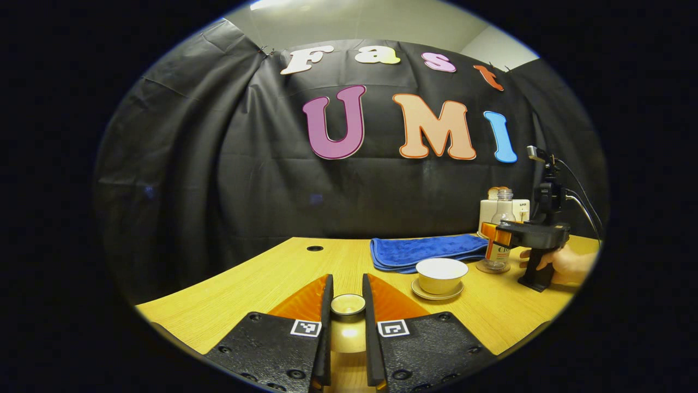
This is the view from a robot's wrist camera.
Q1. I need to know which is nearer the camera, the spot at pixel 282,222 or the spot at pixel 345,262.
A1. the spot at pixel 345,262

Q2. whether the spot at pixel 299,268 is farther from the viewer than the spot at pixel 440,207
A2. no

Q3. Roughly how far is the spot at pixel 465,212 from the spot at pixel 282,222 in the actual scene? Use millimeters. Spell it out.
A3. seven hundred thirty-one millimetres

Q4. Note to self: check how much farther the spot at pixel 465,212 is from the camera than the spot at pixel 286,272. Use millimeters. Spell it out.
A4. two hundred forty-four millimetres

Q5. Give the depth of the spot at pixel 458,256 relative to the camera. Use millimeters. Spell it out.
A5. three hundred ten millimetres

